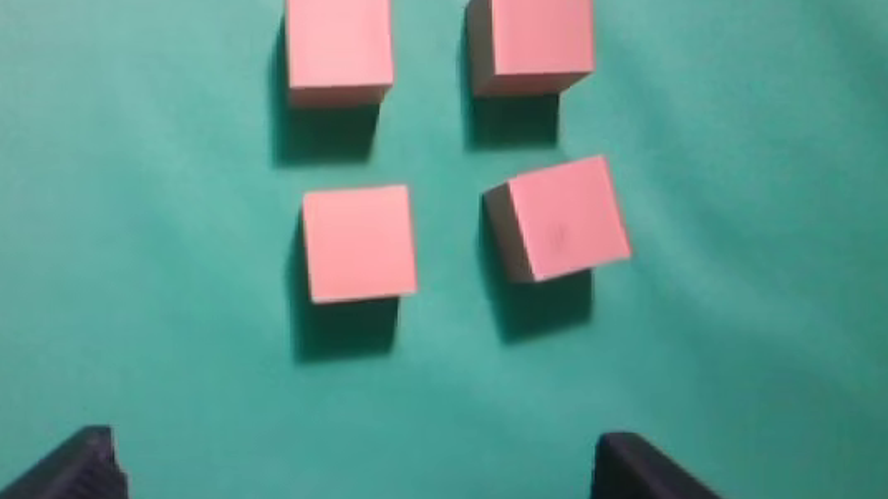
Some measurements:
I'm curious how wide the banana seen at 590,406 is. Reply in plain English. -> I can't see the banana here.
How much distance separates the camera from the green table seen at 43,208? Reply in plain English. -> Its depth is about 9.8 inches.
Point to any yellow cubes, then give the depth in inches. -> I'd need a view that shows the yellow cubes, and this one doesn't.
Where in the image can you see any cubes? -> 358,242
